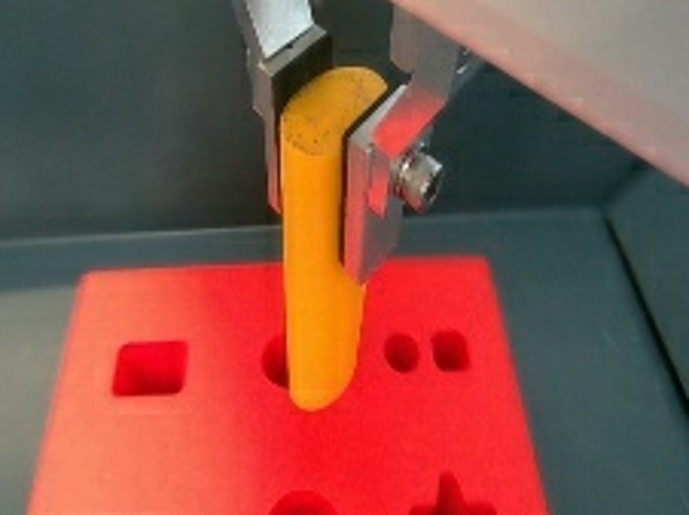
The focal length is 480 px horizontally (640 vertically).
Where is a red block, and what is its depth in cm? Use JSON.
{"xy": [178, 470], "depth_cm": 21.6}
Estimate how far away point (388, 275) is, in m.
0.265
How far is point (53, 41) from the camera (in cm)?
27.7
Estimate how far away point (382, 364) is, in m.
0.240
